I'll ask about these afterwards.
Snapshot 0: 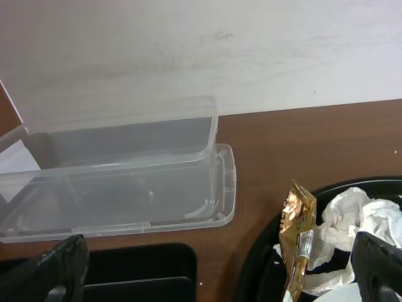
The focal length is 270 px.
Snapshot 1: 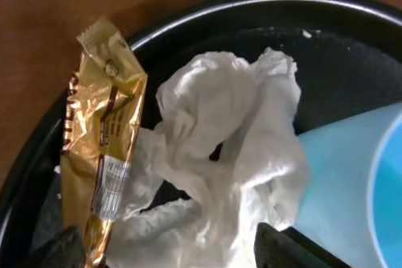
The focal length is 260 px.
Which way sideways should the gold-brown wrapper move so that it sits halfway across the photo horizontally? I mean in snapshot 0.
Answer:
Left
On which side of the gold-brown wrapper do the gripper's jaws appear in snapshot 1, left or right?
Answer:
Right
